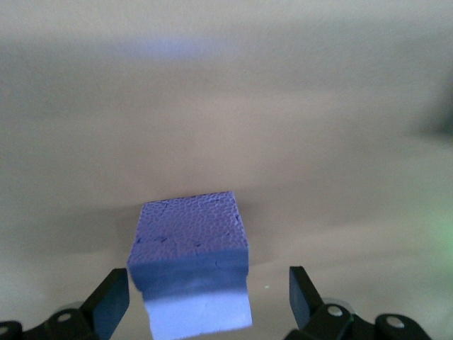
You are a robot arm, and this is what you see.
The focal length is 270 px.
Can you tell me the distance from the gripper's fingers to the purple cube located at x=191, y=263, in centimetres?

2.9

